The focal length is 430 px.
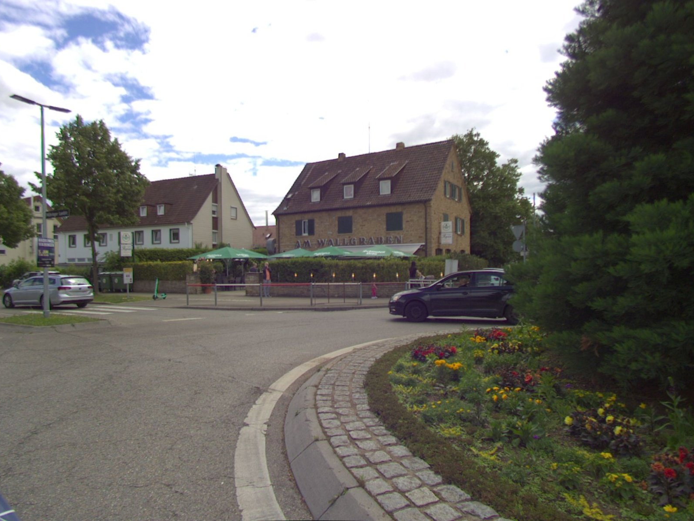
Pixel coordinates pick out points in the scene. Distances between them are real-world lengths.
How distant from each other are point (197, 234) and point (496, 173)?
3383 centimetres

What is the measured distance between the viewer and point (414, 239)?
33.6 meters

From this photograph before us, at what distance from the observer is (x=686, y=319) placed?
381 cm

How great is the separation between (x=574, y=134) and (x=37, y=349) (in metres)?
9.14

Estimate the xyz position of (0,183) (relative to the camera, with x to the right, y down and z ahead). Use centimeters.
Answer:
(-2722, -586, 3199)

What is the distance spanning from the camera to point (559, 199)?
17.7ft

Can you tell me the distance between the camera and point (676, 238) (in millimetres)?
3374

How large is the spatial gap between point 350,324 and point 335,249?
19.4 m

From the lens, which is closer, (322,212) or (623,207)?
(623,207)

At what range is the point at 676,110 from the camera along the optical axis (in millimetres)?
4541

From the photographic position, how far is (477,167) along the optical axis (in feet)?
166

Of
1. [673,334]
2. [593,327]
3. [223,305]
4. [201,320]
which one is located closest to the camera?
[673,334]

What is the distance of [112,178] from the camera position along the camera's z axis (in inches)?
919

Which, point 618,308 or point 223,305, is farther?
point 223,305

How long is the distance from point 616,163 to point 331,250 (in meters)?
27.0

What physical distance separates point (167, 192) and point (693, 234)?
49.7 metres

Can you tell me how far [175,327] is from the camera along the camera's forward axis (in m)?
11.5

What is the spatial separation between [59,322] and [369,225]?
87.9 ft

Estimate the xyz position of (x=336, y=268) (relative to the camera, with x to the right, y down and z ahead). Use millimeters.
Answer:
(-529, 372, 21685)

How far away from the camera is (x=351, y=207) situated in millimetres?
35796

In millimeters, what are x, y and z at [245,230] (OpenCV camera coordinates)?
(-11667, -3305, 48647)

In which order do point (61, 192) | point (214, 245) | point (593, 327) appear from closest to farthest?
1. point (593, 327)
2. point (61, 192)
3. point (214, 245)

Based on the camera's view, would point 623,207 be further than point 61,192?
No
